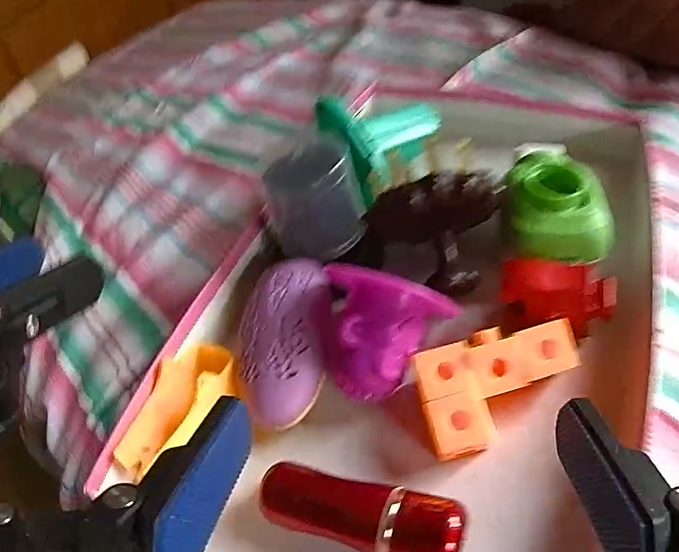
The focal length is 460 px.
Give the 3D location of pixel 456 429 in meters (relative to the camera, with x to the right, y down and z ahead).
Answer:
(0.039, 0.053, 0.148)

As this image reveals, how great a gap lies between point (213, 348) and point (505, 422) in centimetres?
12.6

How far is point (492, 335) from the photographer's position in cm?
16.4

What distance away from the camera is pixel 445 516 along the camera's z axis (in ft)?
0.387

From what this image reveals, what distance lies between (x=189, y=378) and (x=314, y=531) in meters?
0.084

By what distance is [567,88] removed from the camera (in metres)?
0.312

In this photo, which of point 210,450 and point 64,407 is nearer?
point 210,450

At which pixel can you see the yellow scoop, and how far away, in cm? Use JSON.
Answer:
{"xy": [174, 404], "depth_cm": 17.6}

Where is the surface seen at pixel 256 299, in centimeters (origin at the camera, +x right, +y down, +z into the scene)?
(-3.6, 1.0, 19.8)

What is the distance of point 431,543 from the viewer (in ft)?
0.379

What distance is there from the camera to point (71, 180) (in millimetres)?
394

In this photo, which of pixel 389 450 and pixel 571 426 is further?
pixel 389 450

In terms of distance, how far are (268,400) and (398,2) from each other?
0.527 metres

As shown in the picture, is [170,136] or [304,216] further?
[170,136]

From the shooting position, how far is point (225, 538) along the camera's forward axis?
0.519 ft

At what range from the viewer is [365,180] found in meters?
0.232

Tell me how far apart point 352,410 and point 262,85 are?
344 mm

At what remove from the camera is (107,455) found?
0.160 metres

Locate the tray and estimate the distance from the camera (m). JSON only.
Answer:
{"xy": [628, 231], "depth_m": 0.206}
